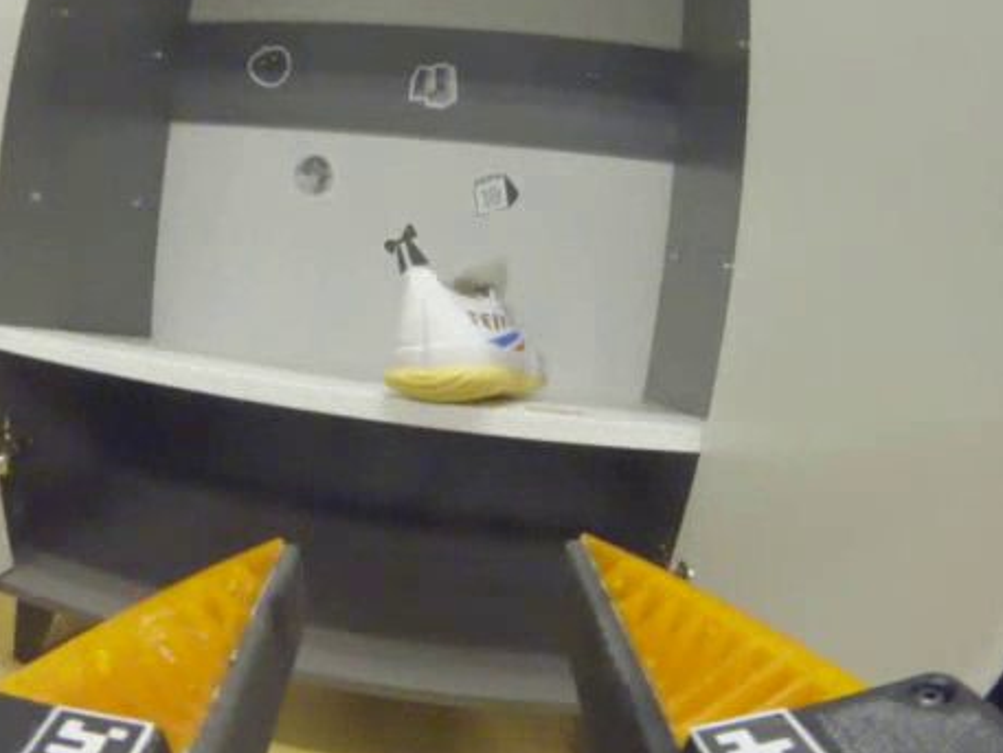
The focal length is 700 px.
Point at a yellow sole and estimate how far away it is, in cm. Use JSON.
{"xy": [481, 380], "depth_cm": 35.5}
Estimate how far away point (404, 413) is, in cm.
37.0
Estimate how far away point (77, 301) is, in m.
0.534
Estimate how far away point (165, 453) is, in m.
0.692
